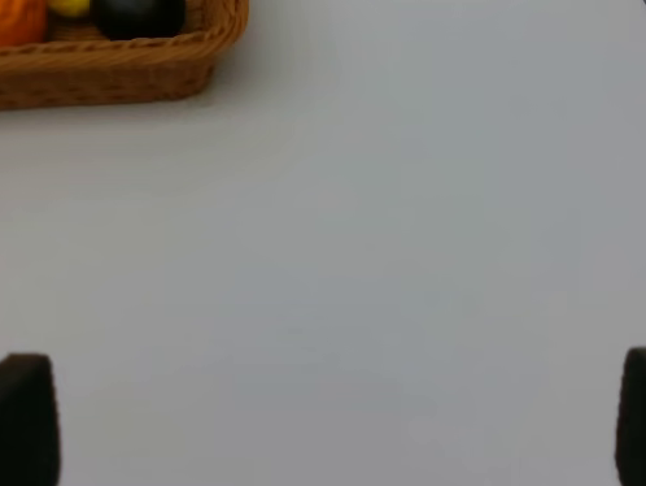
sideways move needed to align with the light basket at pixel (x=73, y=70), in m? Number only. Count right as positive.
-0.150

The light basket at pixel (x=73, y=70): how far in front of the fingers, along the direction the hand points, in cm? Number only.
36.8

